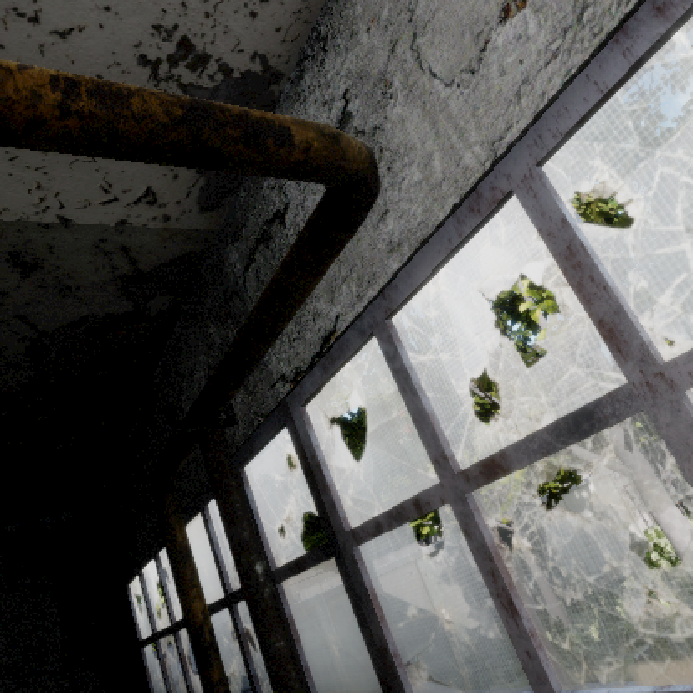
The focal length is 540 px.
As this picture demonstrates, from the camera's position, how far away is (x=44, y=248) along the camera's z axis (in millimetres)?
4522

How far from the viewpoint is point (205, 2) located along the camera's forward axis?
3.30 meters

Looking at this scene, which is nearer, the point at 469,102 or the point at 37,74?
the point at 37,74

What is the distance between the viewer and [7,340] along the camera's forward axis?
5.41m

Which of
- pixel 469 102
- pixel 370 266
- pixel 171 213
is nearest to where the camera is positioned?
pixel 469 102

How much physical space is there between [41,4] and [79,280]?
2521 millimetres

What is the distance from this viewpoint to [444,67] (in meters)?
2.83

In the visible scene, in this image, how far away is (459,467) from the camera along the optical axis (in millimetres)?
3072

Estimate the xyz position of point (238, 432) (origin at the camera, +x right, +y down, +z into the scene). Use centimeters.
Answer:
(-106, 86, 524)

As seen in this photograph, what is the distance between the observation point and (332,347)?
3906 mm

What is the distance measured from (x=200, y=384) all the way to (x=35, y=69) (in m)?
5.25

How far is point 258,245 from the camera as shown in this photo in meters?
4.57

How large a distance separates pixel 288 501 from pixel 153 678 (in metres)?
9.94

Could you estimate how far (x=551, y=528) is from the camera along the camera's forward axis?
59.0ft

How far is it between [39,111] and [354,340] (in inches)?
114

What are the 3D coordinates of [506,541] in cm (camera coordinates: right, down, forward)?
(575, 705, 1887)

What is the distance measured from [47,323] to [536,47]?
196 inches

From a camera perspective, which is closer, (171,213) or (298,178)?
(298,178)

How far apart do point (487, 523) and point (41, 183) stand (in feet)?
12.6

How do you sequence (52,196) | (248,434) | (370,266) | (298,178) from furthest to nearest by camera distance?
1. (248,434)
2. (52,196)
3. (370,266)
4. (298,178)

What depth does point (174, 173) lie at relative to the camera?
4345 millimetres

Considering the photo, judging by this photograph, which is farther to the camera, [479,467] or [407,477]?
[407,477]

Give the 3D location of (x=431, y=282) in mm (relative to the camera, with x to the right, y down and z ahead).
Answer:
(500, -371, 3181)
